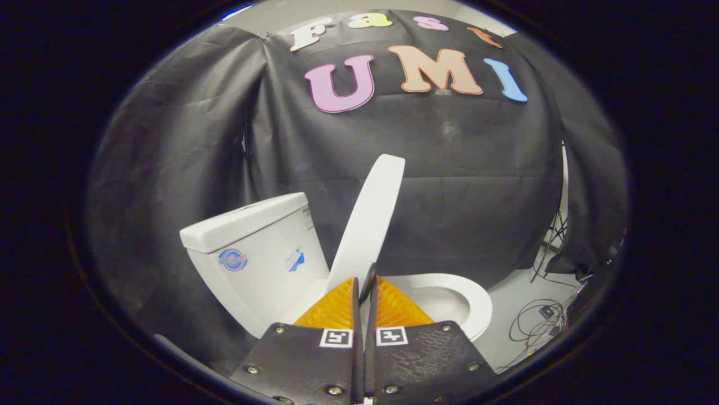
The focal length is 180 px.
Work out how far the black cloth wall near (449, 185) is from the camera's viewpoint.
25.0 inches
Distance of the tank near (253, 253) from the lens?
10.8 inches
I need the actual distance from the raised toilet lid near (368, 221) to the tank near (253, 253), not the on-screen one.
10.0 inches
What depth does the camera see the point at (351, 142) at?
26.9 inches
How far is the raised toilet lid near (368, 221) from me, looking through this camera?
5.5 inches
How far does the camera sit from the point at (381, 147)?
26.1 inches
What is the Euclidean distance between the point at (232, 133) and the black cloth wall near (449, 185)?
34.7 inches
